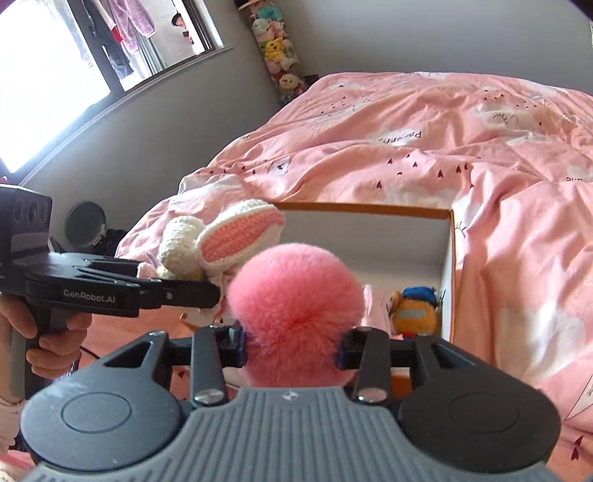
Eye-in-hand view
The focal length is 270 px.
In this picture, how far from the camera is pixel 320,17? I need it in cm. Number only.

154

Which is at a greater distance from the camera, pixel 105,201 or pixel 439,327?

pixel 105,201

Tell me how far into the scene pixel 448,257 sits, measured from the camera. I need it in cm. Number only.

31

